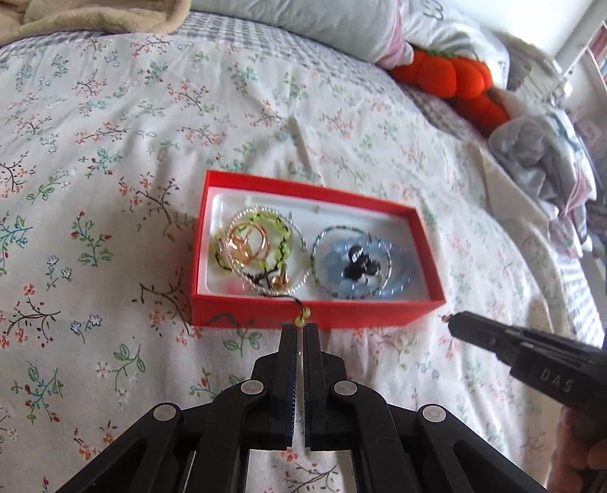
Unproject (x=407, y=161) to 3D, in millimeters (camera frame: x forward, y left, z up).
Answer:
(440, -179, 162)

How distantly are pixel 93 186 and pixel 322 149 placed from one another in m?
0.264

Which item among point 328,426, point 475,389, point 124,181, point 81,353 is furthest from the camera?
point 475,389

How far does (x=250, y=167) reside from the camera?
0.266 m

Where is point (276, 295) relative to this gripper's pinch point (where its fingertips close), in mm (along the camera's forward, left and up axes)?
(39, 17, 10)

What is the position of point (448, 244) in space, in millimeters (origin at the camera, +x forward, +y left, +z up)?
(331, -190, 14)

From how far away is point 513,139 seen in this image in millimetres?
551

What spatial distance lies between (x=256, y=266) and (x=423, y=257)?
0.138 m

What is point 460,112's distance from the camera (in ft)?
2.264

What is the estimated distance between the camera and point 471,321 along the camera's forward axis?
0.167 metres

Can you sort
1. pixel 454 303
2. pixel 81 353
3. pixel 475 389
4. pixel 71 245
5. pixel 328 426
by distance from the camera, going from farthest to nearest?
pixel 454 303
pixel 475 389
pixel 71 245
pixel 81 353
pixel 328 426

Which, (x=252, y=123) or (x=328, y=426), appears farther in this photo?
(x=252, y=123)

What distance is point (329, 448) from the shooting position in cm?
6.3

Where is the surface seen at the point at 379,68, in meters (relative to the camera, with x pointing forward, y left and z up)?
(0.648, -0.217, 0.537)

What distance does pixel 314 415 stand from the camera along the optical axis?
0.226 feet

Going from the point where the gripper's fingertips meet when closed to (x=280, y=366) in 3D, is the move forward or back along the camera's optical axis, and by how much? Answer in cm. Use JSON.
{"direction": "back", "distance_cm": 4.2}

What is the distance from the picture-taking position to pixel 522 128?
526 mm

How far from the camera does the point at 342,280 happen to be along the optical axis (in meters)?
0.189

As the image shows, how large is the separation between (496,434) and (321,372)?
11.23 inches

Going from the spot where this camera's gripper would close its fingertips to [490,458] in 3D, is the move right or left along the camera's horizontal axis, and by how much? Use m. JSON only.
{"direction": "right", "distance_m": 0.045}

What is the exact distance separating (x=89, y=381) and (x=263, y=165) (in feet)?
0.806

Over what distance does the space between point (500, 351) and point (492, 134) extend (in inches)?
29.22

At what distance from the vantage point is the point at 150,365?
14.8 cm

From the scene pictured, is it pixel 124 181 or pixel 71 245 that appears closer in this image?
pixel 71 245

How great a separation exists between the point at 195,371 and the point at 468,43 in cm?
108.1

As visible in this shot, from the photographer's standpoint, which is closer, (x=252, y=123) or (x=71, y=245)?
(x=71, y=245)

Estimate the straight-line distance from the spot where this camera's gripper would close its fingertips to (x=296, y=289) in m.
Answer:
0.051
